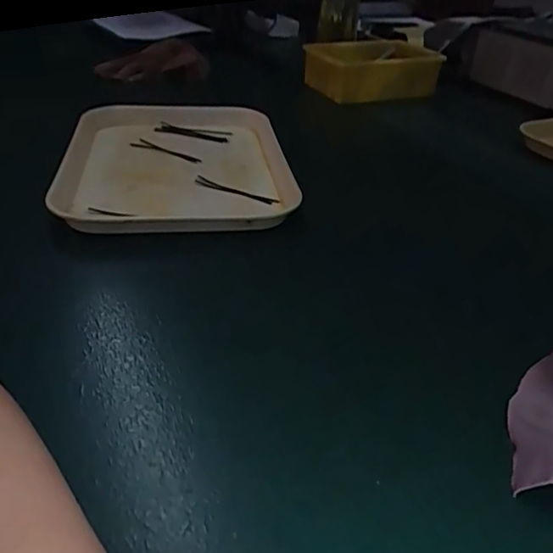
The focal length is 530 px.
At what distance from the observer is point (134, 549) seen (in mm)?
237

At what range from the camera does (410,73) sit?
77.3cm

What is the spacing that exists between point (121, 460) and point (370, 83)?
2.140ft

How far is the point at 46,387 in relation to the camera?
31.5cm

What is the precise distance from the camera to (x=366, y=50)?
83.8cm

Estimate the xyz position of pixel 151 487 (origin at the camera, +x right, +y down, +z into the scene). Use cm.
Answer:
(-6.2, 10.4, 26.1)

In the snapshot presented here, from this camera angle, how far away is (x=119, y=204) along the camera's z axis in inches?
21.32

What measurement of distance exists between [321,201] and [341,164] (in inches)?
2.74

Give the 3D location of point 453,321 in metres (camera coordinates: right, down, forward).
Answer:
(0.255, 0.065, 0.758)

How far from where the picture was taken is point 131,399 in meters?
0.31

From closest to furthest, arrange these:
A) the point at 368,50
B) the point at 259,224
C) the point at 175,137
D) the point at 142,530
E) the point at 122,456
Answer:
1. the point at 142,530
2. the point at 122,456
3. the point at 259,224
4. the point at 175,137
5. the point at 368,50

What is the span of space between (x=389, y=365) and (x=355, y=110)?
0.38 m

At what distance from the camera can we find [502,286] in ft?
2.43

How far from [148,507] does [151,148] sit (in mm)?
461

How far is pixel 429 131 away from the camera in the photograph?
0.82m

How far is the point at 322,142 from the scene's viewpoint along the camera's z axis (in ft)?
2.58

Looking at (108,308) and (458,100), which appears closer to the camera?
(108,308)

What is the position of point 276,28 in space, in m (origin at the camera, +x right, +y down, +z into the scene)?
(-0.001, -0.537, 1.140)

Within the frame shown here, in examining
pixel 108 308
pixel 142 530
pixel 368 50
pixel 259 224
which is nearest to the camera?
pixel 142 530

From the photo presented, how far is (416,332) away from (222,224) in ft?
1.34

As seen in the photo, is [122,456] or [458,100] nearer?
[122,456]

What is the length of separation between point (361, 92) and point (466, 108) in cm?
17.6

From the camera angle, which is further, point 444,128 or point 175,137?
point 444,128
